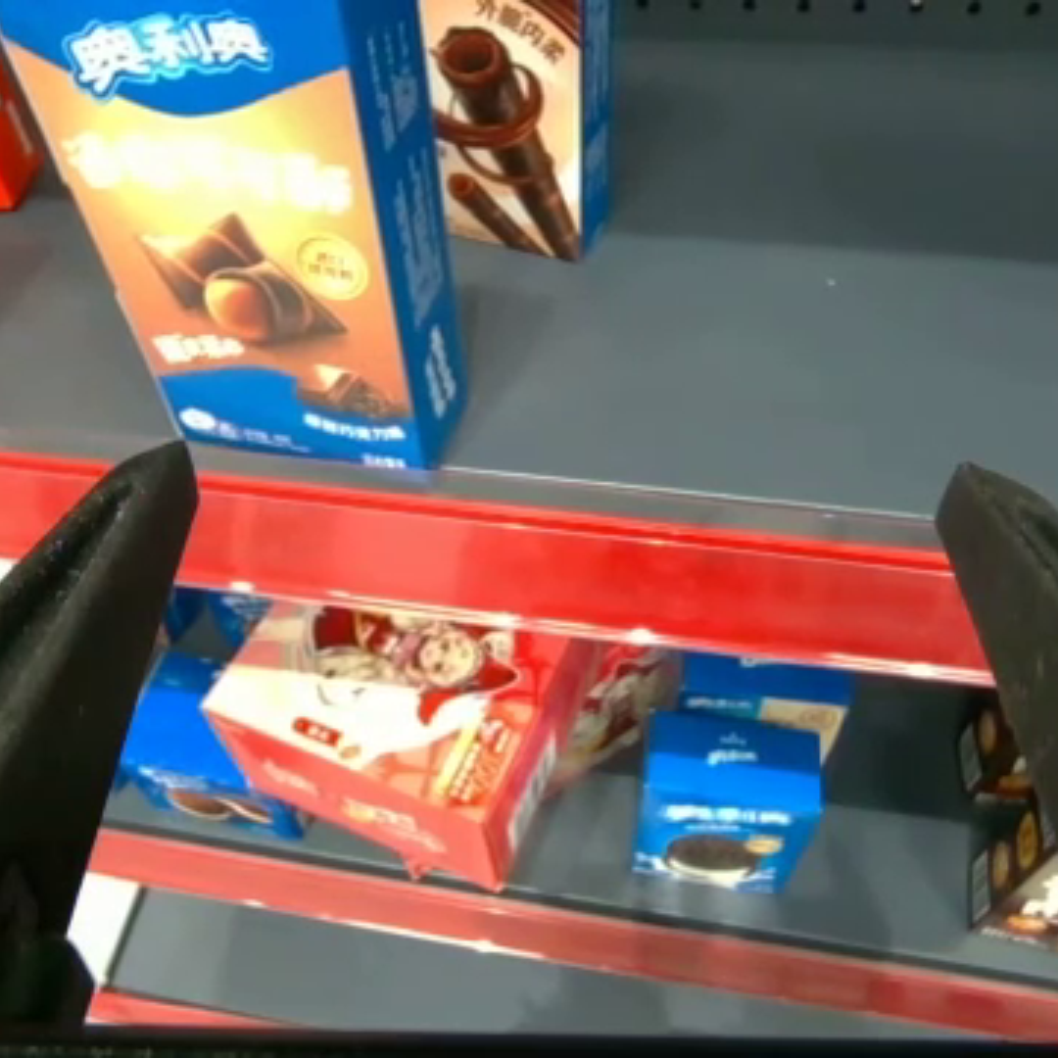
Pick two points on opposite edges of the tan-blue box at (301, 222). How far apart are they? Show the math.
Actual size ~ 8.8 cm
Edges: (98, 249), (439, 204)
Size in pixels = sqrt((439 - 98)**2 + (249 - 204)**2) = 344 px
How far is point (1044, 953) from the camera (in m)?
0.569
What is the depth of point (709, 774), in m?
0.522
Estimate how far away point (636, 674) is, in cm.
58.1
